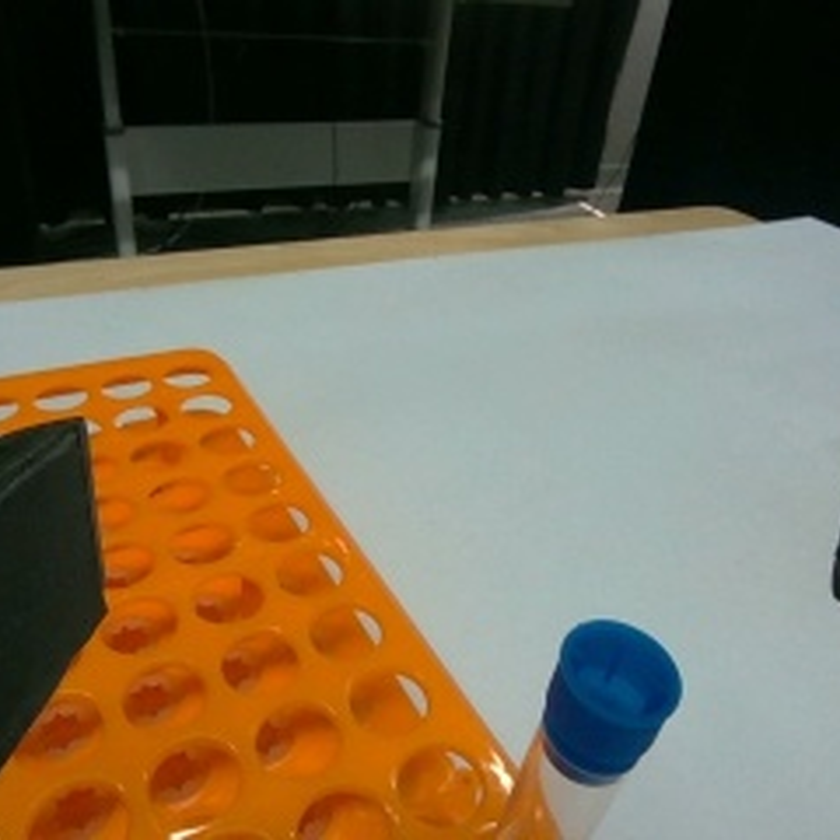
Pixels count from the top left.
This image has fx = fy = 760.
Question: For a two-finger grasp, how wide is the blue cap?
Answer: approximately 0.015 m

